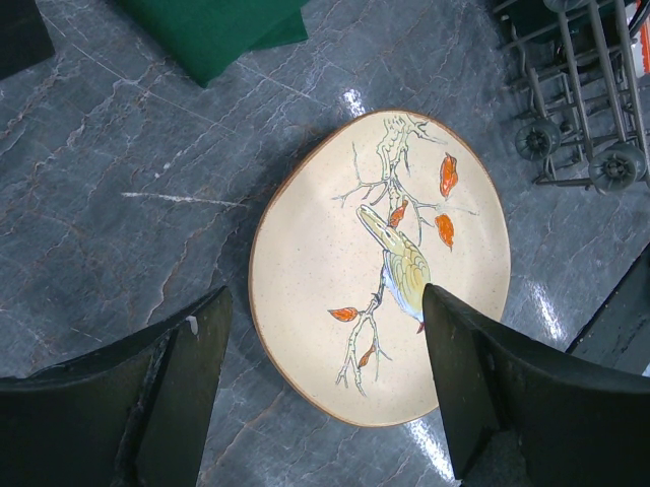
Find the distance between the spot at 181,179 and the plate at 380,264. 13.6 cm
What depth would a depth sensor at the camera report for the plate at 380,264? 26.9 cm
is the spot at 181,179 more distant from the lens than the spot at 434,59 No
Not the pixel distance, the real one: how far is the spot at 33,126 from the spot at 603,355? 52.0 cm
